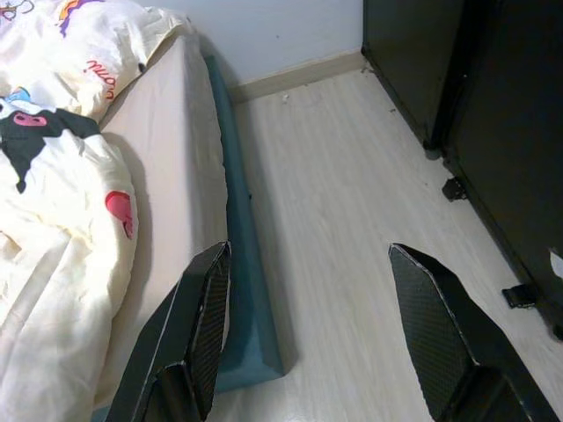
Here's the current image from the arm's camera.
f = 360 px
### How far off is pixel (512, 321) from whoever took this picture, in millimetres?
728 millimetres.

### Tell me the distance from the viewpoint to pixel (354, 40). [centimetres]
115.8 centimetres.

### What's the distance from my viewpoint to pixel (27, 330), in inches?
15.4 inches.

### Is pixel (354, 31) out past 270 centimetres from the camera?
No.

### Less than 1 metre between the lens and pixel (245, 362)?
Yes.

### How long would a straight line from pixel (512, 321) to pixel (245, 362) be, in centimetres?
53.7 centimetres.

